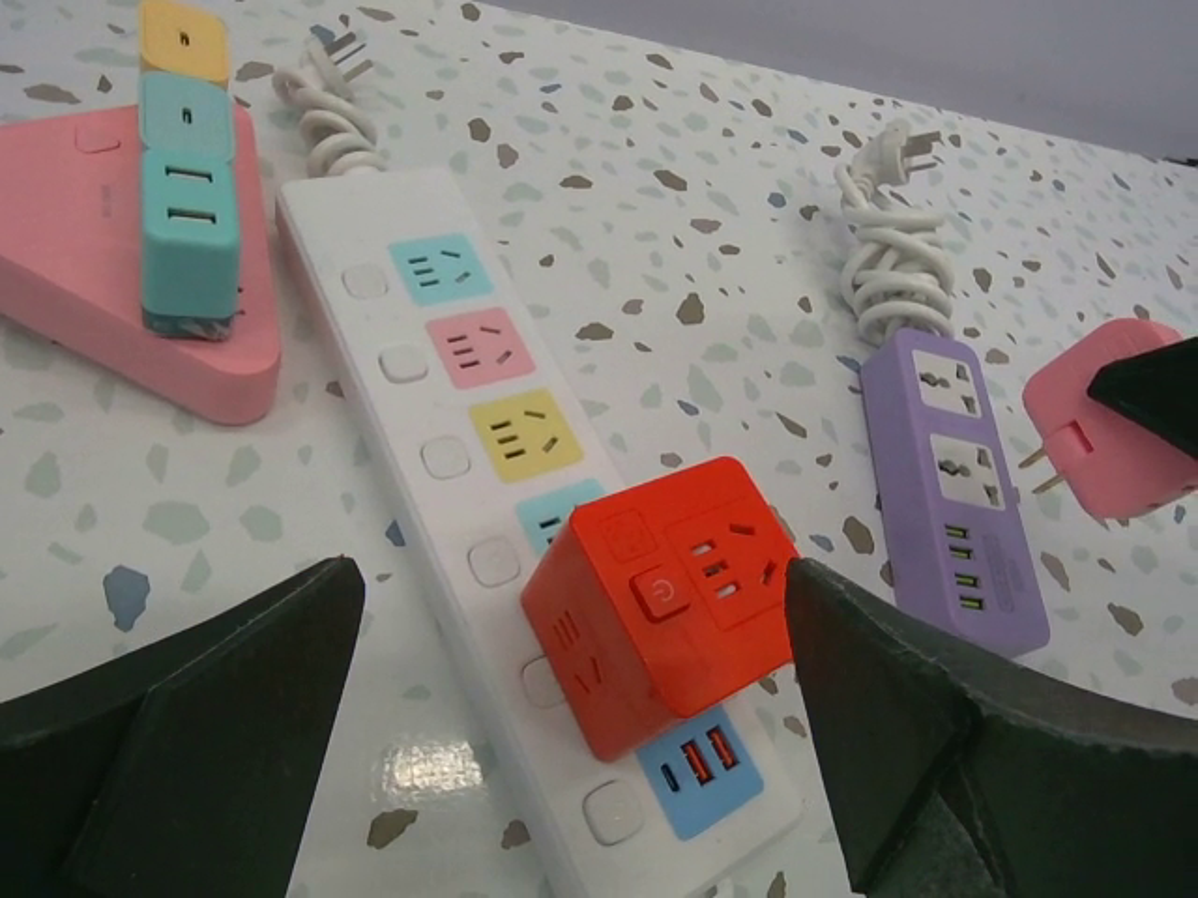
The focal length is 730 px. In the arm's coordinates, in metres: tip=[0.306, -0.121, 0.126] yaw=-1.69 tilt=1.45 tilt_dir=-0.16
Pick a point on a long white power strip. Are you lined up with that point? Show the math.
Long white power strip: at (483, 444)
Where the gripper would land if lowered straight down: (501, 694)
Error right in the picture ≈ -0.013 m
Error up in the picture ≈ 0.086 m
Picture right, in the arm's axes = (cos(yaw), sin(yaw)) = (cos(-1.69), sin(-1.69)) = (-0.119, -0.993)
Picture up, in the arm's axes = (-sin(yaw), cos(yaw)) = (0.993, -0.119)
Move = error right * picture right + error up * picture up = -0.013 * (-0.119, -0.993) + 0.086 * (0.993, -0.119) = (0.087, 0.003) m
Goal = tip + move = (0.306, -0.121) + (0.087, 0.003) = (0.393, -0.118) m
Distance to move = sqrt(0.087^2 + 0.003^2) = 0.087 m
Lined up (within 0.02 m)? 0.087 >= 0.02, so no
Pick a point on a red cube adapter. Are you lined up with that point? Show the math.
Red cube adapter: at (656, 593)
Where the gripper would land if lowered straight down: (501, 694)
Error right in the picture ≈ 0.028 m
Error up in the picture ≈ 0.010 m
Picture right, in the arm's axes = (cos(yaw), sin(yaw)) = (cos(-1.69), sin(-1.69)) = (-0.119, -0.993)
Picture up, in the arm's axes = (-sin(yaw), cos(yaw)) = (0.993, -0.119)
Move = error right * picture right + error up * picture up = 0.028 * (-0.119, -0.993) + 0.010 * (0.993, -0.119) = (0.007, -0.029) m
Goal = tip + move = (0.306, -0.121) + (0.007, -0.029) = (0.313, -0.150) m
Distance to move = sqrt(0.007^2 + (-0.029)^2) = 0.030 m
Lined up (within 0.02 m)? 0.030 >= 0.02, so no
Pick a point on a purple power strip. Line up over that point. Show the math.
Purple power strip: at (963, 569)
Where the gripper would land if lowered straight down: (501, 694)
Error right in the picture ≈ 0.184 m
Error up in the picture ≈ 0.063 m
Picture right, in the arm's axes = (cos(yaw), sin(yaw)) = (cos(-1.69), sin(-1.69)) = (-0.119, -0.993)
Picture up, in the arm's axes = (-sin(yaw), cos(yaw)) = (0.993, -0.119)
Move = error right * picture right + error up * picture up = 0.184 * (-0.119, -0.993) + 0.063 * (0.993, -0.119) = (0.041, -0.190) m
Goal = tip + move = (0.306, -0.121) + (0.041, -0.190) = (0.347, -0.311) m
Distance to move = sqrt(0.041^2 + (-0.190)^2) = 0.194 m
Lined up before moving (within 0.02 m)? 0.194 >= 0.02, so no
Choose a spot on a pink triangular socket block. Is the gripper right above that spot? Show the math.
Pink triangular socket block: at (68, 173)
Where the gripper would land if lowered straight down: (501, 694)
Error right in the picture ≈ -0.170 m
Error up in the picture ≈ 0.164 m
Picture right, in the arm's axes = (cos(yaw), sin(yaw)) = (cos(-1.69), sin(-1.69)) = (-0.119, -0.993)
Picture up, in the arm's axes = (-sin(yaw), cos(yaw)) = (0.993, -0.119)
Move = error right * picture right + error up * picture up = -0.170 * (-0.119, -0.993) + 0.164 * (0.993, -0.119) = (0.183, 0.149) m
Goal = tip + move = (0.306, -0.121) + (0.183, 0.149) = (0.489, 0.028) m
Distance to move = sqrt(0.183^2 + 0.149^2) = 0.236 m
Lined up (within 0.02 m)? 0.236 >= 0.02, so no
